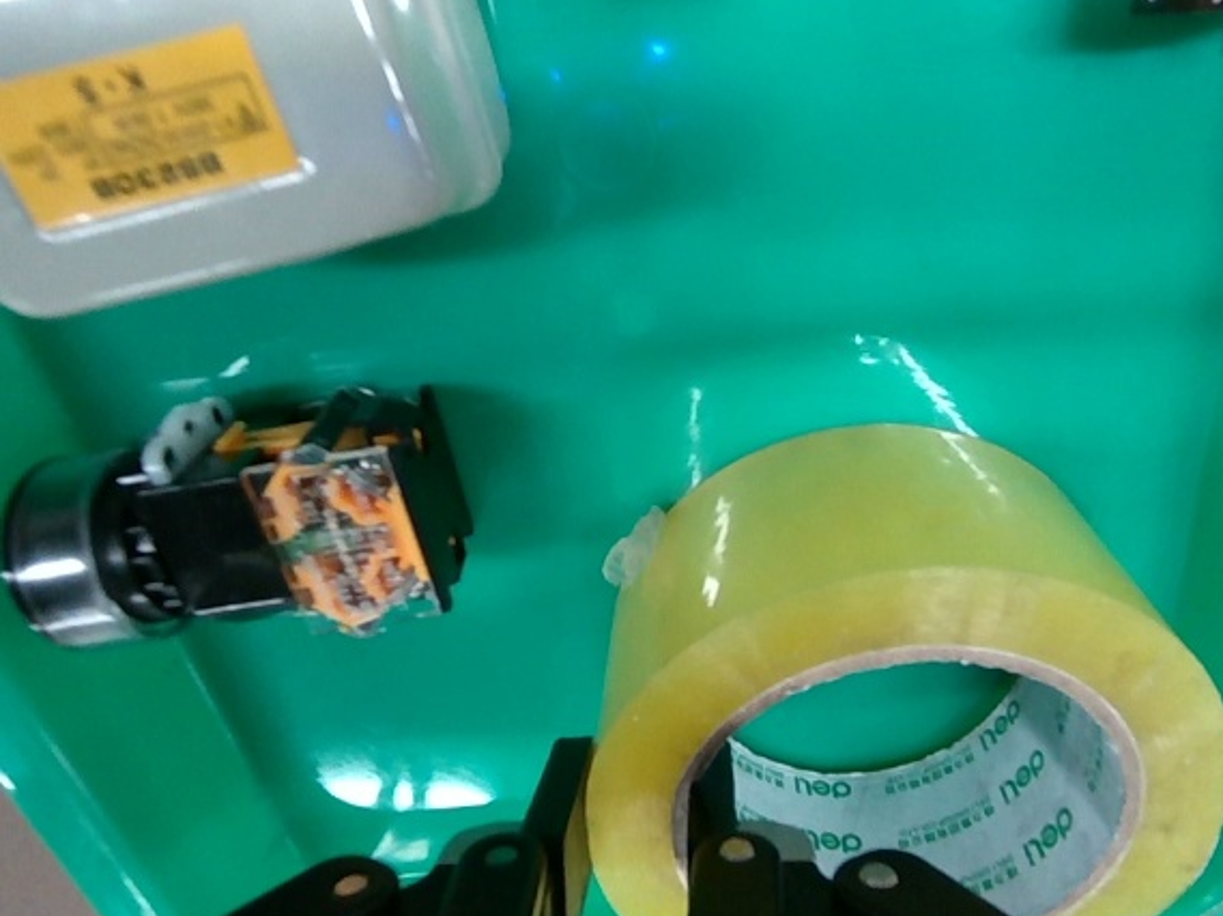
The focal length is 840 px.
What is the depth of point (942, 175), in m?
0.138
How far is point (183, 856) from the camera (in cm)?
18.0
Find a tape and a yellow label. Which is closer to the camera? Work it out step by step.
Tape: pixel (852, 549), depth ~ 12.3 cm
Yellow label: pixel (175, 119), depth ~ 8.4 cm
Depths: 8.4 < 12.3
Answer: yellow label
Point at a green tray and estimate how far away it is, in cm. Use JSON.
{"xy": [824, 183], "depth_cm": 13.8}
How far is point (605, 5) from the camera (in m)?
0.124
